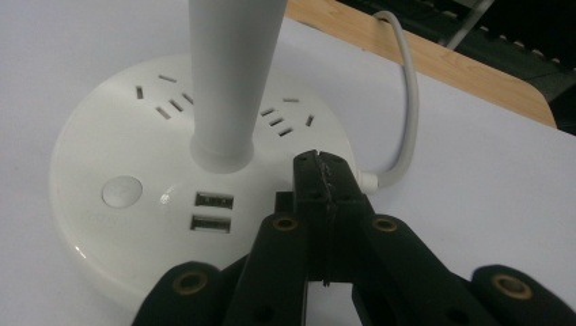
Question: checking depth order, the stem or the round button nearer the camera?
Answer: The stem

